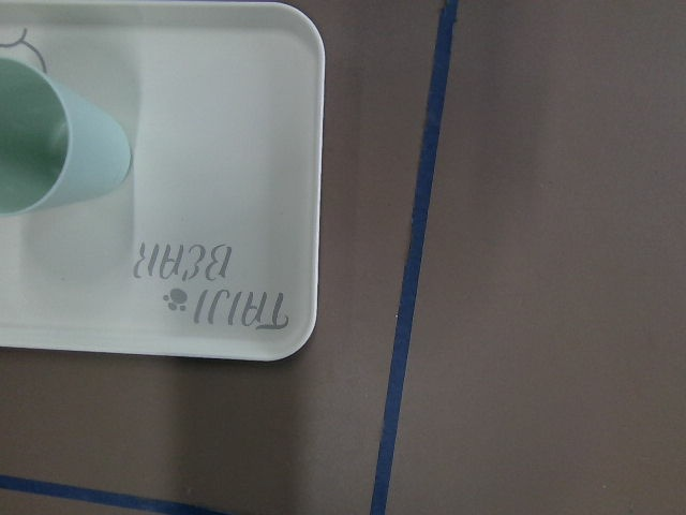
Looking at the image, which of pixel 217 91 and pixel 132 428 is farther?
pixel 132 428

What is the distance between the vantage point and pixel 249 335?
1.091 feet

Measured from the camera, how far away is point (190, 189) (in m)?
0.33

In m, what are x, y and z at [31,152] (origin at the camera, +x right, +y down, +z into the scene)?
(-0.200, -0.066, 0.316)

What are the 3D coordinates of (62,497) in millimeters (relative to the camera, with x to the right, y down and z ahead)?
(-200, 171, 349)

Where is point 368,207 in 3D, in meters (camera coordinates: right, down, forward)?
(0.015, -0.031, 0.322)

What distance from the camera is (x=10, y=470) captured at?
13.80 inches

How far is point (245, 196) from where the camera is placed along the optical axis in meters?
0.32

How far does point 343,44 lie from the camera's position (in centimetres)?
31.1

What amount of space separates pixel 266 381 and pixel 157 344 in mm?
77

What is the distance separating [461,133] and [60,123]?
257 mm

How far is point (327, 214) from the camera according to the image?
0.32 metres

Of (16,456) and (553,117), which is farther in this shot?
(16,456)

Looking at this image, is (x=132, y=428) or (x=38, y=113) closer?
(x=38, y=113)

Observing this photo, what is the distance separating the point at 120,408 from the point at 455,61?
0.32m

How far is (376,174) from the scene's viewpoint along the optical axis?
319 millimetres

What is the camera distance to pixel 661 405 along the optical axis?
32.7cm

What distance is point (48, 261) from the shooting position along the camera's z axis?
0.33 m

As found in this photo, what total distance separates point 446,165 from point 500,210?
0.148 feet

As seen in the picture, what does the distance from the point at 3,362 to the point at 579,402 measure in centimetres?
39.4

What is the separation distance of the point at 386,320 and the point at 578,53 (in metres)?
0.21
